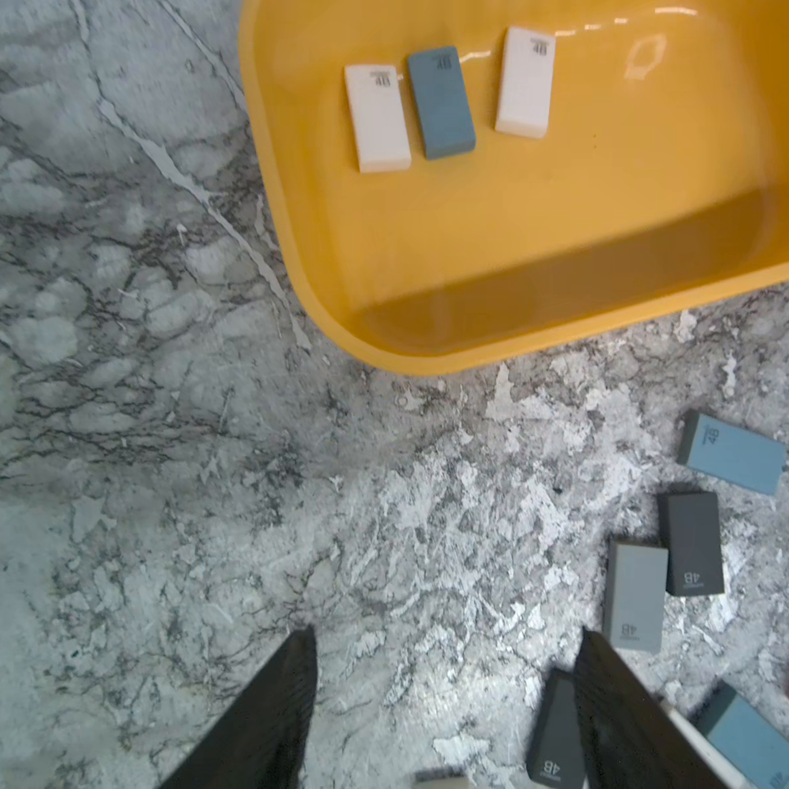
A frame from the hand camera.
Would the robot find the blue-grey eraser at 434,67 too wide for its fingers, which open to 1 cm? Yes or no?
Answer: yes
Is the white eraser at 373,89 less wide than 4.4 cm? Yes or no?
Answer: yes
